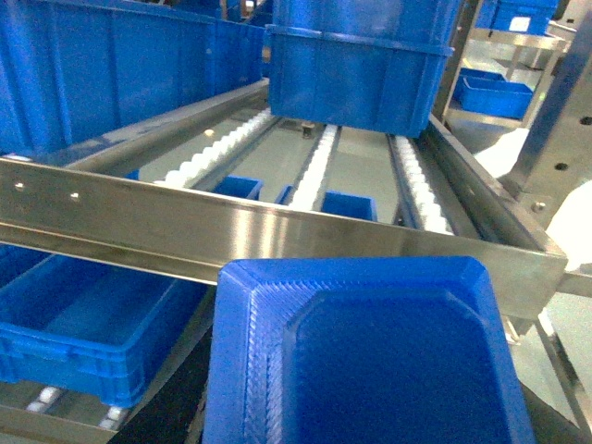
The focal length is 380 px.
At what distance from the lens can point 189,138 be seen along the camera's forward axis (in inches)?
23.69

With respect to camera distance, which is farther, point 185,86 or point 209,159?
point 185,86

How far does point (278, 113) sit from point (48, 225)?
0.516 m

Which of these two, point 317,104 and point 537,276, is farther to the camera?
point 317,104

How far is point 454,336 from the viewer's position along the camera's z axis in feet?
0.205

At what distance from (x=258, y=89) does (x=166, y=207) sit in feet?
2.358

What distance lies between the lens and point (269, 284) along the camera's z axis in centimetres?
7.2

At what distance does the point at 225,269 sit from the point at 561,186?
0.444 metres

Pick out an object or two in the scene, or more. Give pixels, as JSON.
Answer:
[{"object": "empty blue bin", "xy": [84, 324]}]

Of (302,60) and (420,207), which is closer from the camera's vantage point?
(420,207)

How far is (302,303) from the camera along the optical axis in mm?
69

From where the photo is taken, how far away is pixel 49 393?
0.726 meters

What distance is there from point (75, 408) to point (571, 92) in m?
0.934

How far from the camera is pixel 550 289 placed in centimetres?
32.4

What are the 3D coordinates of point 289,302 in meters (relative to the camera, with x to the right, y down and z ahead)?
(-0.003, 0.013, 0.069)

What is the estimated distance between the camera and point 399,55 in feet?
2.249

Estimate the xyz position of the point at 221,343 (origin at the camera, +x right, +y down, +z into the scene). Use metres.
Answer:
(-0.015, 0.021, 0.069)

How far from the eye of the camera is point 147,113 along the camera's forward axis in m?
0.579
